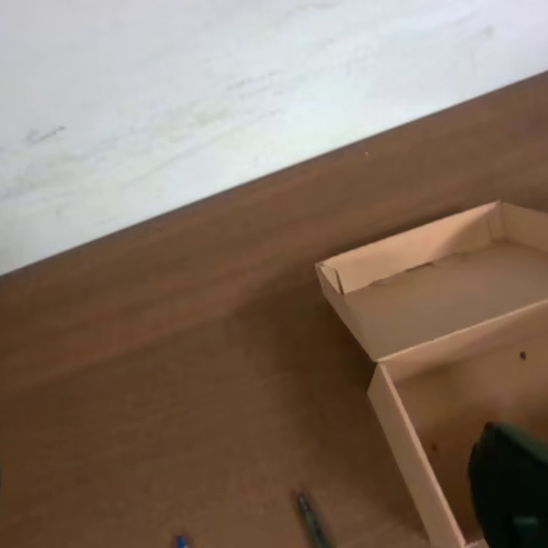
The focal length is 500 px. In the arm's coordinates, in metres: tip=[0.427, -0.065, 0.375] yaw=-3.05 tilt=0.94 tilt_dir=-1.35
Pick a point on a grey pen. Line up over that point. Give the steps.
Grey pen: pixel (311, 519)
Going straight down, the gripper lands at: (310, 510)
Gap right in the picture: about 0.000 m
Gap up in the picture: about -0.008 m
Picture right, in the arm's axes = (cos(yaw), sin(yaw)) = (cos(-3.05), sin(-3.05)) = (-0.996, -0.091)
Picture up, in the arm's axes = (-sin(yaw), cos(yaw)) = (0.091, -0.996)
Move = gap right * picture right + gap up * picture up = 0.000 * (-0.996, -0.091) + (-0.008) * (0.091, -0.996) = (-0.001, 0.008) m
New position = tip + move = (0.427, -0.065) + (-0.001, 0.008) = (0.426, -0.057) m
Length of the move = sqrt((-0.001)^2 + 0.008^2) = 0.008 m
Lined up already (within 0.02 m)? 0.008 < 0.02, so yes
